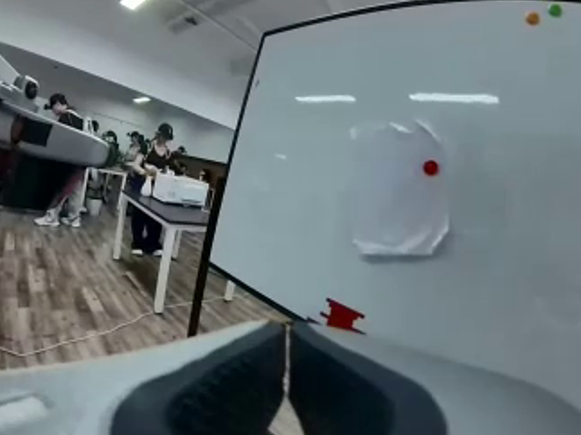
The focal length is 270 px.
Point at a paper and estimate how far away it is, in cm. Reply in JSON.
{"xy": [400, 202], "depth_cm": 57.4}
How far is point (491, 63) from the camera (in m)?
0.485
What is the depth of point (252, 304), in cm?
256.8
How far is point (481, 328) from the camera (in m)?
0.430
